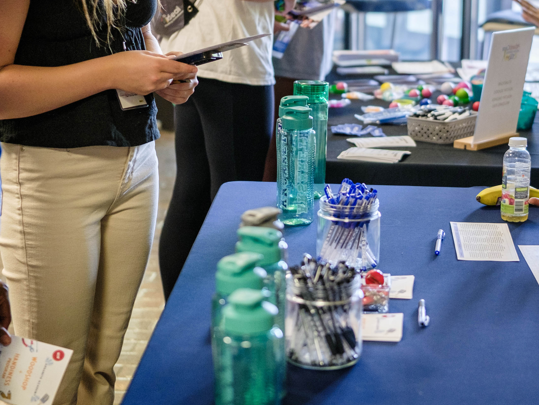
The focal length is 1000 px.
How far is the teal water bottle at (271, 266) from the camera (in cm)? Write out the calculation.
Edge pixels: (258, 226), (281, 329)
True size ≈ 12.6 cm
Apparent size = √((281 - 258)² + (329 - 226)²) = 106 px
Depth = focal length · true size / apparent size = 1000 · 12.6 / 106 = 118.9 cm
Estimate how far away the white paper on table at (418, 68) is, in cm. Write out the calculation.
Edge pixels: (392, 69), (450, 67)
True size ≈ 22.7 cm
Apparent size = √((450 - 392)² + (69 - 67)²) = 58 px
Depth = focal length · true size / apparent size = 1000 · 22.7 / 58 = 391.4 cm
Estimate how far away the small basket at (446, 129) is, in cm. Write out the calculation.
Edge pixels: (407, 130), (475, 124)
True size ≈ 19.0 cm
Apparent size = √((475 - 407)² + (130 - 124)²) = 68 px
Depth = focal length · true size / apparent size = 1000 · 19.0 / 68 = 279.4 cm
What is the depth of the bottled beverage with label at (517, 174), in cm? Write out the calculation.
Edge pixels: (518, 136), (512, 222)
True size ≈ 18.2 cm
Apparent size = √((518 - 512)² + (222 - 136)²) = 86 px
Depth = focal length · true size / apparent size = 1000 · 18.2 / 86 = 211.6 cm
